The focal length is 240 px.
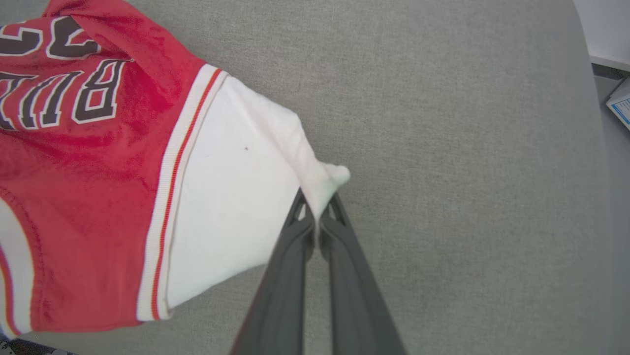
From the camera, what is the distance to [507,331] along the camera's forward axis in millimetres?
187

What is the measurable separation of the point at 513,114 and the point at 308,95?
19.3 centimetres

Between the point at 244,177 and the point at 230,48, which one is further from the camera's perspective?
the point at 230,48

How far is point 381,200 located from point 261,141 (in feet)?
0.36

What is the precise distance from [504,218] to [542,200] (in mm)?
43

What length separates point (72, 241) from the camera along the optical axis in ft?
0.50

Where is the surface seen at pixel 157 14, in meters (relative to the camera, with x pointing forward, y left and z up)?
(0.225, 0.150, 0.155)

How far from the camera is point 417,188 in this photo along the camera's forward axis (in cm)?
20.2

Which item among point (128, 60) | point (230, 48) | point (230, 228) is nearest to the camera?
point (230, 228)

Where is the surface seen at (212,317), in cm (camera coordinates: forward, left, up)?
(18.6, 7.9, -11.3)

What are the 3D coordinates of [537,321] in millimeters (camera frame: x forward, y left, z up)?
(190, -188, -124)

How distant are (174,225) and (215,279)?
4.5cm

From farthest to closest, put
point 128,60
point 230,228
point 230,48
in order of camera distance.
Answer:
point 230,48, point 128,60, point 230,228

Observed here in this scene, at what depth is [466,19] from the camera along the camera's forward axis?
243mm

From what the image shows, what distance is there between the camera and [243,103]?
16.2 centimetres

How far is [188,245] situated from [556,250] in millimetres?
300

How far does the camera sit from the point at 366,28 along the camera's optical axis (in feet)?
0.76

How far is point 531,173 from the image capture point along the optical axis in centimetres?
21.2

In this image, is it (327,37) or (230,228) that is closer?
(230,228)

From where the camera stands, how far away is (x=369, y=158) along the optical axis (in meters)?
0.20

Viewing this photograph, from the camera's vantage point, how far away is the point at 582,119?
9.08 inches
